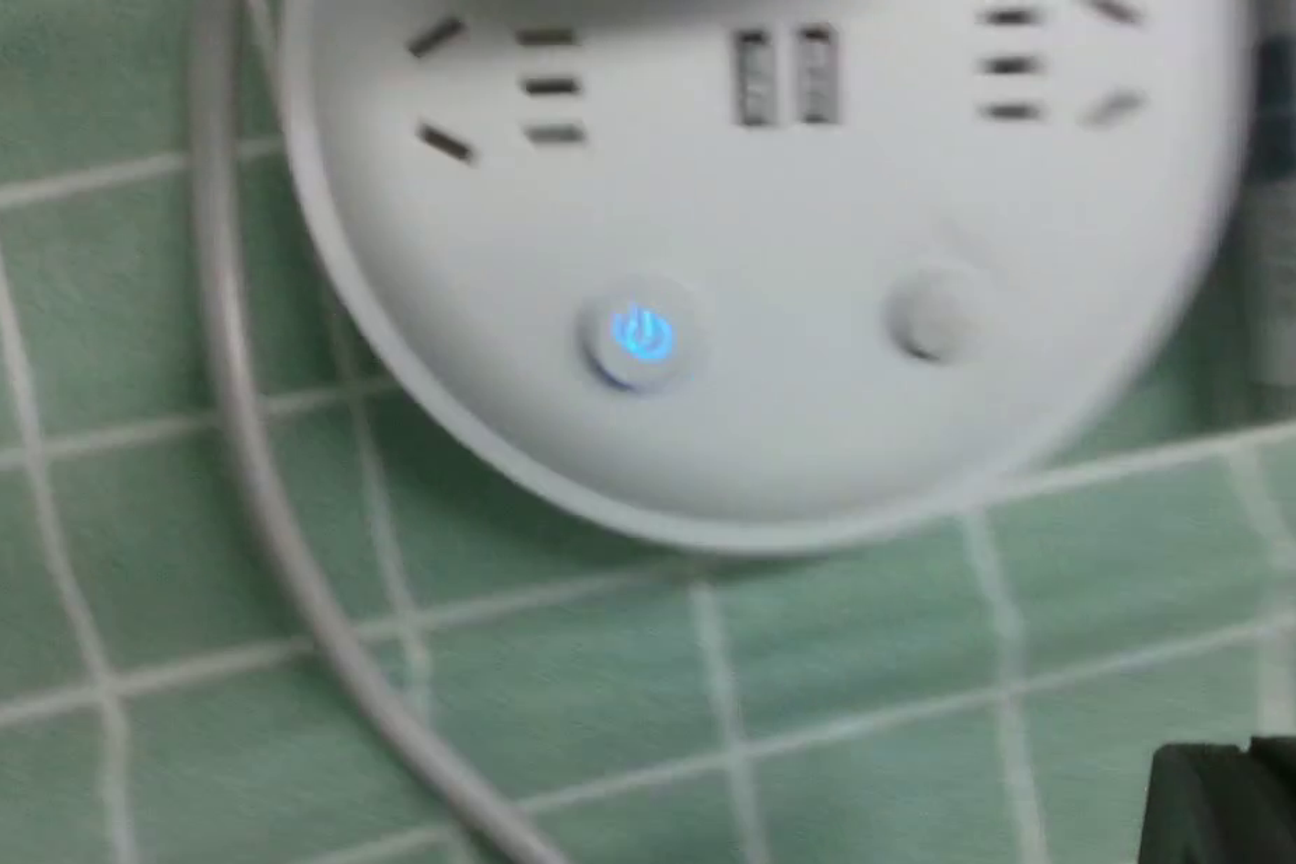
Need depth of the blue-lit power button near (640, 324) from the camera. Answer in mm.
177 millimeters
